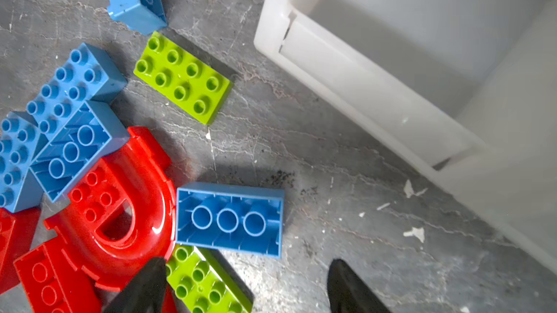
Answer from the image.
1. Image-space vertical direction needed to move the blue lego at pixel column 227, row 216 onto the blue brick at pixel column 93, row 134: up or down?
Up.
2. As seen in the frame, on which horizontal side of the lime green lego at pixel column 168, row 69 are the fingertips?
Right.
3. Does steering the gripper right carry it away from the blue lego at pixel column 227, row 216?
Yes.
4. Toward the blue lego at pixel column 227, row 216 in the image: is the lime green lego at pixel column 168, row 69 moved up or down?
Down.
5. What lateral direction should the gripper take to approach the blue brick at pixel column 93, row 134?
Left.
